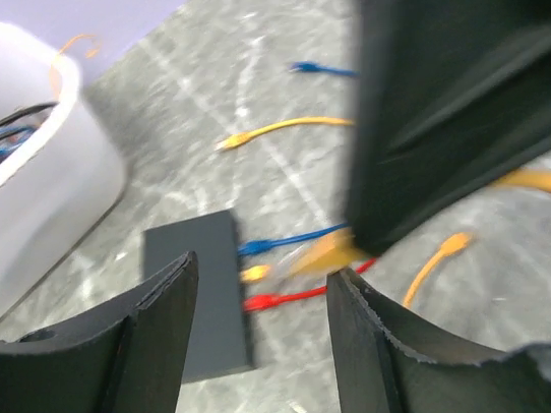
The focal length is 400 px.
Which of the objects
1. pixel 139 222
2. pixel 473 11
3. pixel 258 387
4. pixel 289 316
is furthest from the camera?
pixel 139 222

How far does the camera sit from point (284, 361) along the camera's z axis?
0.35 meters

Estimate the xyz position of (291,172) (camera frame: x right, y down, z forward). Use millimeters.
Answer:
(18, -38, 452)

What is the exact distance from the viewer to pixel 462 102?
0.10 metres

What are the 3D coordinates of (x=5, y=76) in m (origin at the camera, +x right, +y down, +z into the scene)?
(-0.347, -0.166, 0.512)

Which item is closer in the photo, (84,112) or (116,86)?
(84,112)

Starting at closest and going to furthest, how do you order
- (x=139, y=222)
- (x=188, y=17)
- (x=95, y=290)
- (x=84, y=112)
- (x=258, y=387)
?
(x=258, y=387) → (x=84, y=112) → (x=95, y=290) → (x=139, y=222) → (x=188, y=17)

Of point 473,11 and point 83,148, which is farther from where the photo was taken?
point 83,148

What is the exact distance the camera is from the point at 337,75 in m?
0.52

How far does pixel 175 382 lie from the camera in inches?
4.66

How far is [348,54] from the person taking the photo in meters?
0.53

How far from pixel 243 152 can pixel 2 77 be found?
33.0 centimetres

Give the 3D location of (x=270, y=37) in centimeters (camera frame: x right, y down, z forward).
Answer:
(-0.7, -24.8, 59.0)

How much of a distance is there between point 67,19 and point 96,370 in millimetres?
639

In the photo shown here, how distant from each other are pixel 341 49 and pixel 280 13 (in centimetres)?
13.7

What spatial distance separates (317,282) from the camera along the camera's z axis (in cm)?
37.7

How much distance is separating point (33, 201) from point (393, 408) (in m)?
0.41

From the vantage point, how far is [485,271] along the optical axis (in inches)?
13.75

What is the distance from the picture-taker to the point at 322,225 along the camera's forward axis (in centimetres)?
40.9

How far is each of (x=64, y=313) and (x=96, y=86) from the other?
0.36 meters

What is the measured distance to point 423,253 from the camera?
36.9 cm

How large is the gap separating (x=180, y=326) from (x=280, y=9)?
1.981 ft

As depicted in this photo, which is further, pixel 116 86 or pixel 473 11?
pixel 116 86
